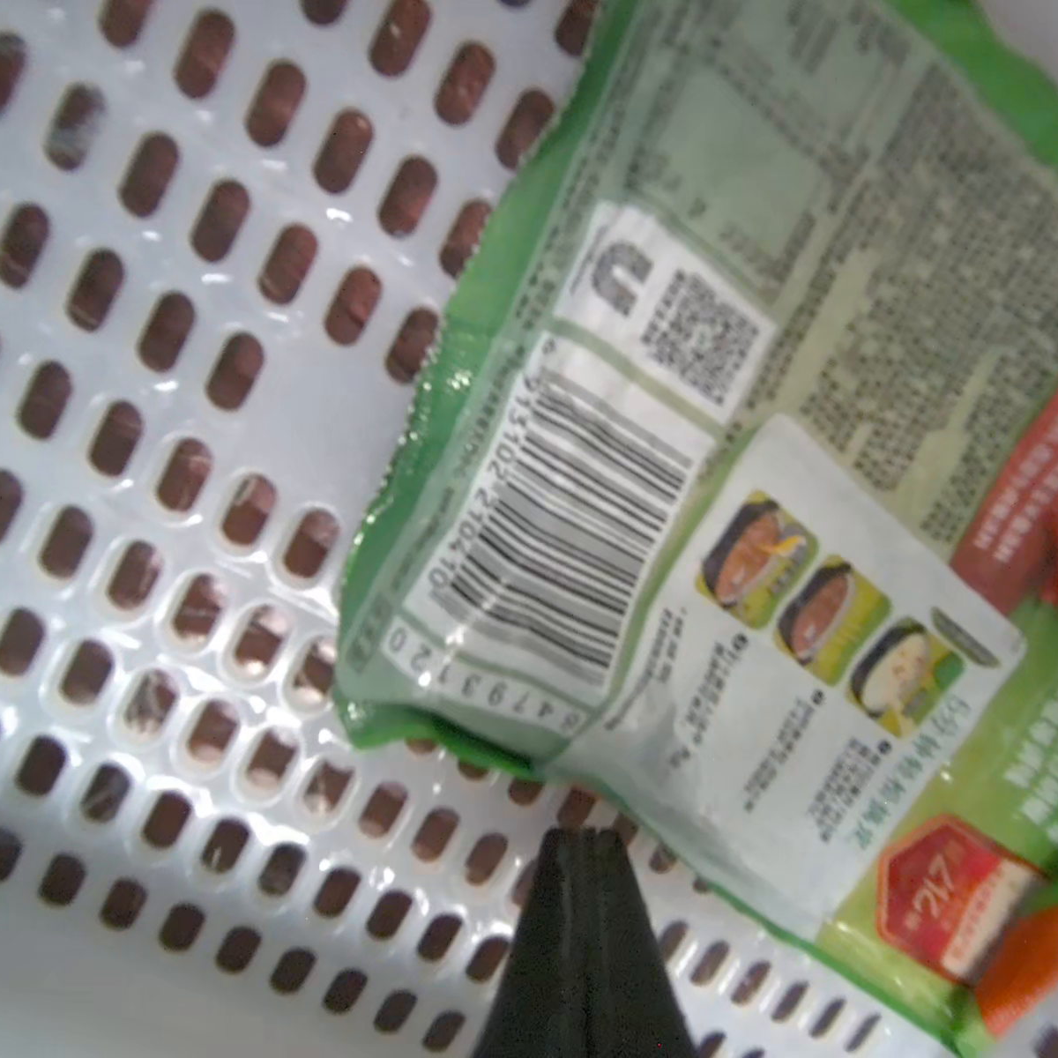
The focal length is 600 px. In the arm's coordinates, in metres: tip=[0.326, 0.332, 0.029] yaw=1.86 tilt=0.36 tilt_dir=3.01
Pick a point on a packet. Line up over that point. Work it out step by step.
Packet: at (868, 541)
Going straight down, the gripper lands at: (584, 831)
Gap right in the image ≈ 0.039 m
Gap up in the image ≈ 0.049 m
Image right, in the arm's axes = (cos(yaw), sin(yaw)) = (cos(1.86), sin(1.86)) = (-0.285, 0.958)
Image up, in the arm's axes = (-sin(yaw), cos(yaw)) = (-0.958, -0.285)
Move = gap right × image right + gap up × image up = 0.039 × (-0.285, 0.958) + 0.049 × (-0.958, -0.285) = (-0.058, 0.023) m
Goal = tip + move = (0.326, 0.332) + (-0.058, 0.023) = (0.268, 0.355) m
Length of the move = √((-0.058)² + 0.023²) = 0.062 m
Already lined up (within 0.02 m)? 0.062 ≥ 0.02, so no
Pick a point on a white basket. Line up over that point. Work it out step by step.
White basket: at (304, 923)
Going straight down, the gripper lands at: (584, 831)
Gap right in the image ≈ -0.047 m
Gap up in the image ≈ -0.013 m
Image right, in the arm's axes = (cos(yaw), sin(yaw)) = (cos(1.86), sin(1.86)) = (-0.285, 0.958)
Image up, in the arm's axes = (-sin(yaw), cos(yaw)) = (-0.958, -0.285)
Move = gap right × image right + gap up × image up = -0.047 × (-0.285, 0.958) + (-0.013) × (-0.958, -0.285) = (0.026, -0.041) m
Goal = tip + move = (0.326, 0.332) + (0.026, -0.041) = (0.352, 0.291) m
Length of the move = √(0.026² + (-0.041)²) = 0.049 m
Already lined up (within 0.02 m)? 0.049 ≥ 0.02, so no
